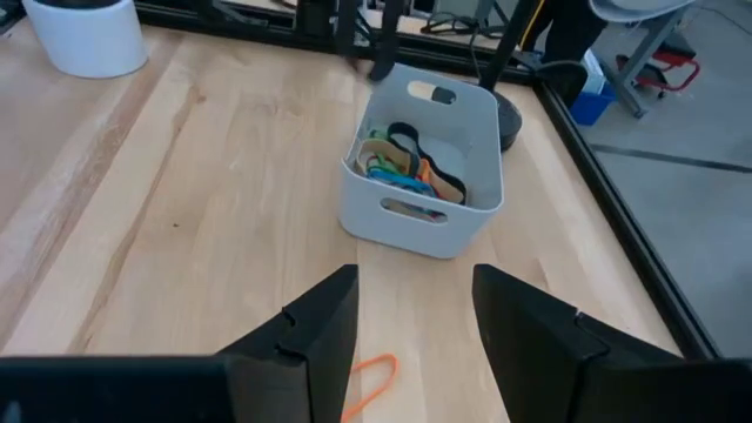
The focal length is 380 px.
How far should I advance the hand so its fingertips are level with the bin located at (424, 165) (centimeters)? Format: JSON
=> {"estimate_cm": 30.7}
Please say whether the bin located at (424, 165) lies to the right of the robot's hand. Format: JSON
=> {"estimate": true}
